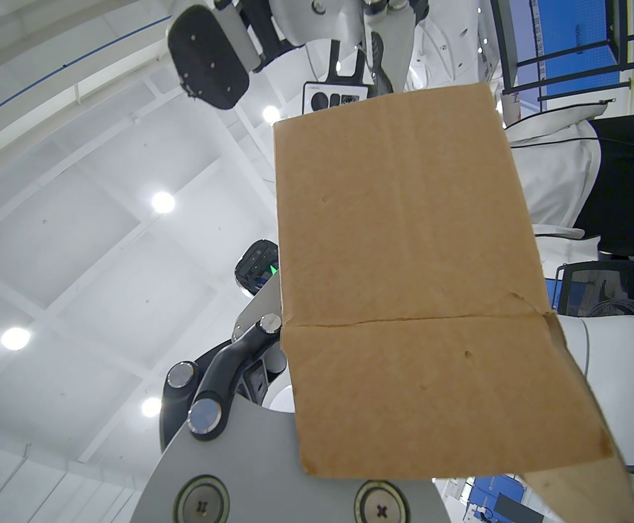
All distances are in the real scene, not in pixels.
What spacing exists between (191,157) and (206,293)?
2488mm

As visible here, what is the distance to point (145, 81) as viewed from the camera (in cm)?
366.5

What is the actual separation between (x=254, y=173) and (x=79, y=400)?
459.6 centimetres

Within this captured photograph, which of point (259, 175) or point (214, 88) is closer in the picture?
point (214, 88)

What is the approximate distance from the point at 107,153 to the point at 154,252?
5.347 feet

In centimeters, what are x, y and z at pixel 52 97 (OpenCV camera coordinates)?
(-307.8, -205.8, 273.2)

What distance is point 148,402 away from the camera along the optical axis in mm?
4097

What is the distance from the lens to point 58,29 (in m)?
2.570

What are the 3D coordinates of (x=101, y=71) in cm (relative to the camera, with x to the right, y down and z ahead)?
(-271.1, -263.1, 306.3)

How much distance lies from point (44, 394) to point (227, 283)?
3027mm

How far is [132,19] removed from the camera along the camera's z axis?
3.099 metres

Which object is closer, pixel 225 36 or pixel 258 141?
pixel 225 36

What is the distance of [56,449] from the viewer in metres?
3.381

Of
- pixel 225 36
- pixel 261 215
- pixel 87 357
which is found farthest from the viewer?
pixel 261 215

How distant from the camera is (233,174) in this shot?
4.453 m

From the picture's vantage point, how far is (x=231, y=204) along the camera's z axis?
456.2cm

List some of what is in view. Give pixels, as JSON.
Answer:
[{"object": "flat carton panel", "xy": [407, 278]}]

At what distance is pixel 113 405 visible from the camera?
3.814 meters
